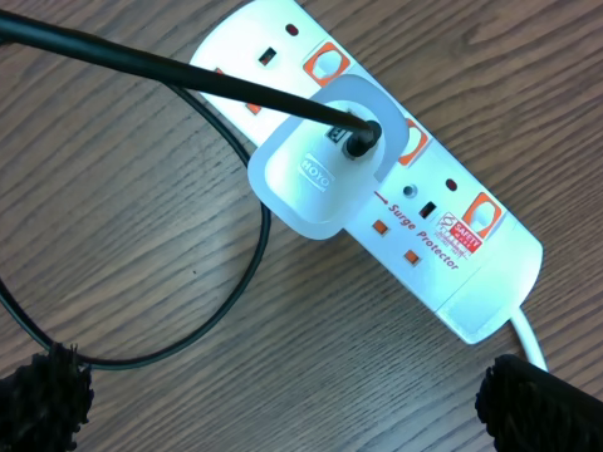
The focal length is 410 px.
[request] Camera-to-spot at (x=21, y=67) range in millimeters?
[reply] 217 millimetres
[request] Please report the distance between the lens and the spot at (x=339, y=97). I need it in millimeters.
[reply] 166 millimetres
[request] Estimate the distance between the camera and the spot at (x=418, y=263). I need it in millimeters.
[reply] 207 millimetres
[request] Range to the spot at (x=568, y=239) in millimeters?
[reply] 234 millimetres
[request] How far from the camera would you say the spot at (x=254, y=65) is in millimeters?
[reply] 195 millimetres
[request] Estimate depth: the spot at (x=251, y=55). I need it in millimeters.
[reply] 194 millimetres
